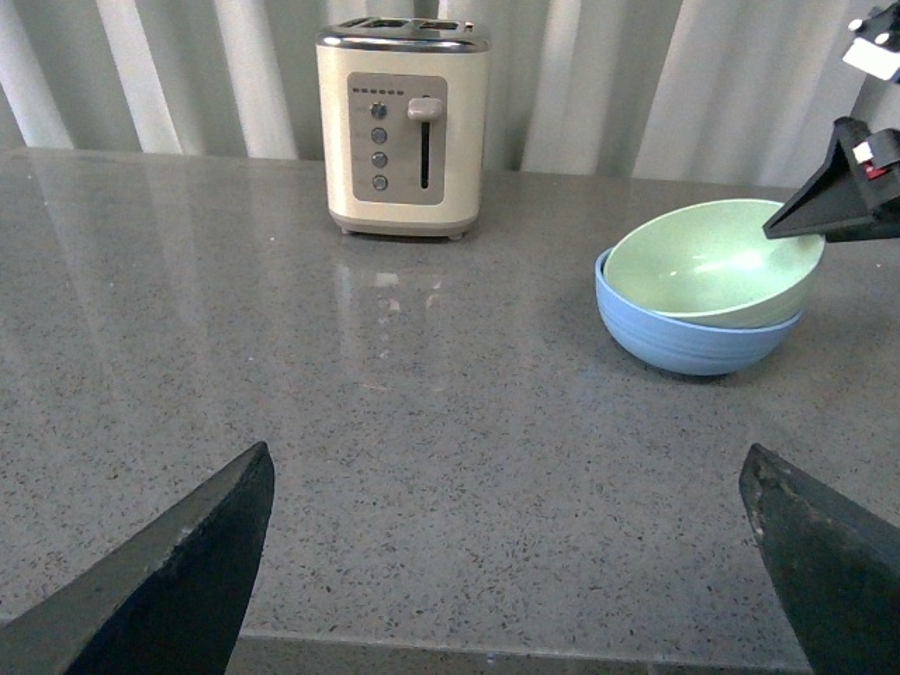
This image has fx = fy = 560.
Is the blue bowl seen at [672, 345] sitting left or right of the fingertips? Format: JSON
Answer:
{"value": "right"}
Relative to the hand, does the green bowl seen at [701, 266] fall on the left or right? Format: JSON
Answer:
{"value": "right"}
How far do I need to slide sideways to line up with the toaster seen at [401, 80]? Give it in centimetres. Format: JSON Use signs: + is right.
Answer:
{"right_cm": -4.8}
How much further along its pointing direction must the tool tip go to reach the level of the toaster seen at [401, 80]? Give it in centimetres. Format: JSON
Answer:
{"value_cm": 43.8}
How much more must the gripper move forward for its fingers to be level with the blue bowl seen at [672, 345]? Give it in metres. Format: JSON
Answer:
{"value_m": 0.223}
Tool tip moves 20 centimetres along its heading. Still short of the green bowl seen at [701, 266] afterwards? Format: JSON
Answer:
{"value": true}
